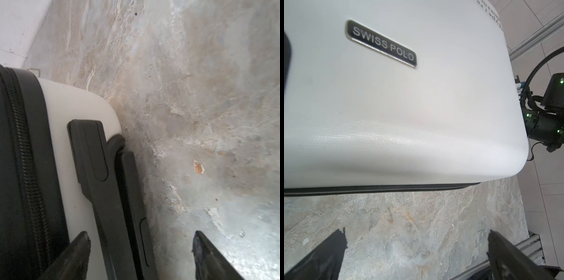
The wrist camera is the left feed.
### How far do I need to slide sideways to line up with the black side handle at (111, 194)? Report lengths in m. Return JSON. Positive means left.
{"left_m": 0.017}

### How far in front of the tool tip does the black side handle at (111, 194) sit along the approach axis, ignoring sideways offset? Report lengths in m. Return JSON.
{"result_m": 0.025}

